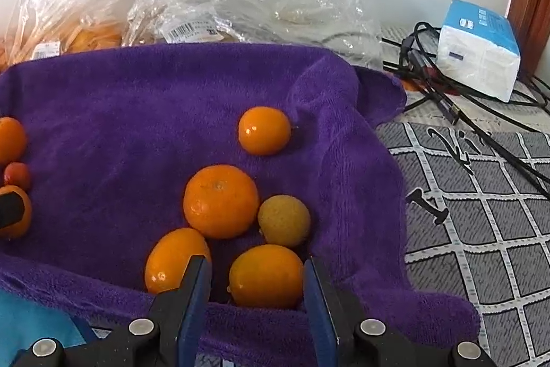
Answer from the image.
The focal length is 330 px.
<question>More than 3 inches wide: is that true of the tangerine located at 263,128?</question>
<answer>No</answer>
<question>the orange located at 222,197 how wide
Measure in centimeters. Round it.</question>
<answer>4 centimeters</answer>
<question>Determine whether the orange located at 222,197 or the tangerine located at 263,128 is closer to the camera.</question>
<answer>The orange</answer>
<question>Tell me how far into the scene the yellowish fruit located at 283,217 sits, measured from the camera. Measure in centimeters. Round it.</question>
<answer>16 centimeters</answer>
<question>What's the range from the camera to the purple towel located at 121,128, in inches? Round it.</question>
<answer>9 inches</answer>
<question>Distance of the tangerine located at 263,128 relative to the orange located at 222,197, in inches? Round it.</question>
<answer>2 inches</answer>
